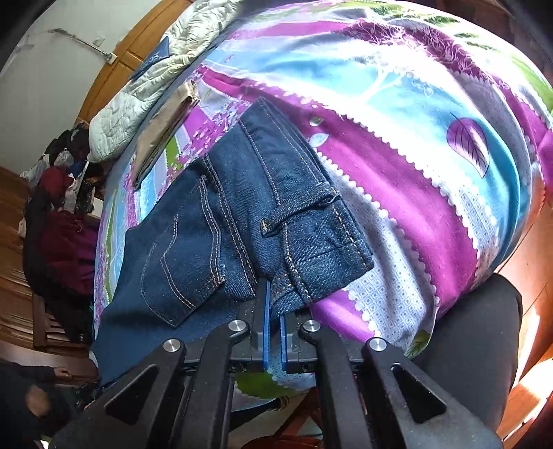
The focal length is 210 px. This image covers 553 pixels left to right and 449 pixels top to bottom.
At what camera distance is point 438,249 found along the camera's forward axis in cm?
9.5

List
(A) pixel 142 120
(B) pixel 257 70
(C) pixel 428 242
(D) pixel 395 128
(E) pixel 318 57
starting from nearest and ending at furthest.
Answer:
1. (C) pixel 428 242
2. (D) pixel 395 128
3. (E) pixel 318 57
4. (B) pixel 257 70
5. (A) pixel 142 120

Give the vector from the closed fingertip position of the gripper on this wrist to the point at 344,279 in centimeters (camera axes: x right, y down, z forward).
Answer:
(3.7, -0.9, -1.8)

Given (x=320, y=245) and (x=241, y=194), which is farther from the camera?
(x=241, y=194)

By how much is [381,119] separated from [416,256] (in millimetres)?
110

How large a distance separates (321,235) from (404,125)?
110 mm

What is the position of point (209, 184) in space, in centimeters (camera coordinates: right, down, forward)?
(-6.5, -4.5, 20.0)

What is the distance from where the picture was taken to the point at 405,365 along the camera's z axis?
5.2cm

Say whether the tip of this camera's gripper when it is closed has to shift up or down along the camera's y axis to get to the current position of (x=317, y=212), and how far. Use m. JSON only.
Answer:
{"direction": "up", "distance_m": 0.047}

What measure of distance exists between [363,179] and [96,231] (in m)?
1.626

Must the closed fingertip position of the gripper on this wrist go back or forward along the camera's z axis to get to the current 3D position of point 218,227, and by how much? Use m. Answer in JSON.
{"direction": "forward", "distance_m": 0.045}

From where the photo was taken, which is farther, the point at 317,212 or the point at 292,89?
the point at 292,89

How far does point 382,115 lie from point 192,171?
205mm

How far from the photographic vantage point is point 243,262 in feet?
0.478

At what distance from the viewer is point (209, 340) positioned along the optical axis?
68 mm

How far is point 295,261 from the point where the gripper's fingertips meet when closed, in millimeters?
23

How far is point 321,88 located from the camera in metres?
0.188

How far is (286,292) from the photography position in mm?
114

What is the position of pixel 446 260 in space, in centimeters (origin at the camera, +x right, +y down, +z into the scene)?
(9.8, 1.7, 9.2)

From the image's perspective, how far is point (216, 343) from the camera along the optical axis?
0.220 ft

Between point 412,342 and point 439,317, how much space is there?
0.023 meters

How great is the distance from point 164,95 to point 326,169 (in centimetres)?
109.3

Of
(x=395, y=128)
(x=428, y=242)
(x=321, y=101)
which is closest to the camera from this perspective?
(x=428, y=242)

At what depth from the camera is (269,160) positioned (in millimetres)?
162

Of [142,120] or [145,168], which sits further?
[142,120]

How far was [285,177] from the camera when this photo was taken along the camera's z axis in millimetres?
148

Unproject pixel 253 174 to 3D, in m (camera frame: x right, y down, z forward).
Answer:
(-0.017, -0.044, 0.164)
